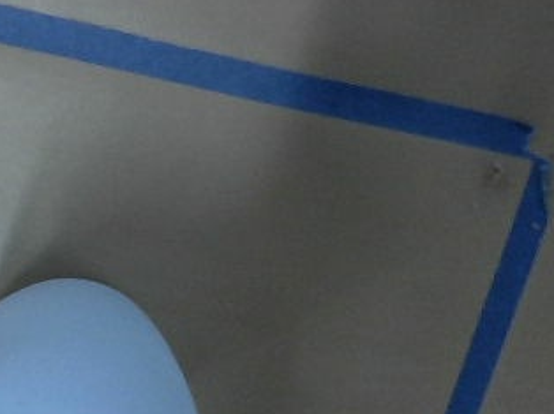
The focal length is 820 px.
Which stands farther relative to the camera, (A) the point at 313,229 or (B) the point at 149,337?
(A) the point at 313,229

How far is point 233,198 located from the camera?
0.227m

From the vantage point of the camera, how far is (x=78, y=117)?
21.5 cm

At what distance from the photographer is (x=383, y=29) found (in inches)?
8.68

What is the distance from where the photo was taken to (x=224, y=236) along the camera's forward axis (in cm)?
23.0

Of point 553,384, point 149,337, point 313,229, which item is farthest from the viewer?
point 553,384

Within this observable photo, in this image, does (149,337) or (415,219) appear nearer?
(149,337)

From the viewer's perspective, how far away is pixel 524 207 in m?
0.240

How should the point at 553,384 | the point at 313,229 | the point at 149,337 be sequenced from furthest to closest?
the point at 553,384 > the point at 313,229 > the point at 149,337

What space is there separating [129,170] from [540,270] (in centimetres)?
12.1

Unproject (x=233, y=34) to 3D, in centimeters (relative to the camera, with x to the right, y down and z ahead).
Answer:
(-1.1, -4.6, 21.5)

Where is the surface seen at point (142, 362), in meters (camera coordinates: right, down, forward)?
(-0.030, 0.035, 0.183)

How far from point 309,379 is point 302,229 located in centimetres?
4.7

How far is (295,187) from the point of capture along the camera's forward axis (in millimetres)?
229

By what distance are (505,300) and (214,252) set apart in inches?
3.38

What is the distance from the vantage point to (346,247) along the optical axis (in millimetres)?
235

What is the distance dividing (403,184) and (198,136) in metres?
0.058

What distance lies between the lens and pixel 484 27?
0.224 m

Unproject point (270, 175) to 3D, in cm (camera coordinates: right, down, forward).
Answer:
(-0.2, -0.9, 22.7)

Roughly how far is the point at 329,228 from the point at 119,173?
6.1cm

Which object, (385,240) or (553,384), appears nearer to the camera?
(385,240)

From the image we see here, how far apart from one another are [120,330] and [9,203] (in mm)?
53

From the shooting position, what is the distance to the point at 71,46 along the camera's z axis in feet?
0.687
